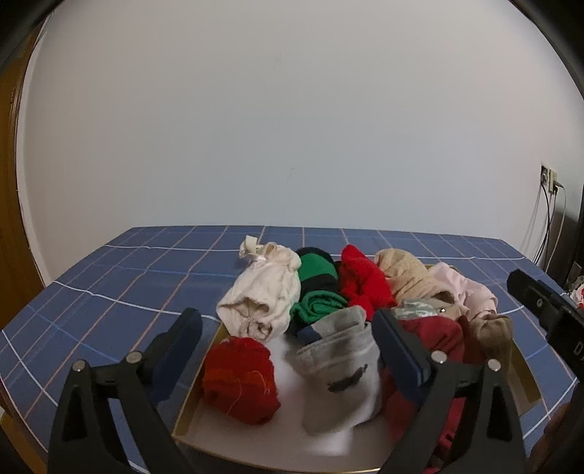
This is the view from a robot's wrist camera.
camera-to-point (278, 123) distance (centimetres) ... 38.6
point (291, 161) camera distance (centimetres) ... 42.3
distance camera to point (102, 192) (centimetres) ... 46.8
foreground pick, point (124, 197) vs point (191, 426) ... point (191, 426)
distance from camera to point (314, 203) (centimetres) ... 45.9
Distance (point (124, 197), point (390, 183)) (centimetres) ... 65.1
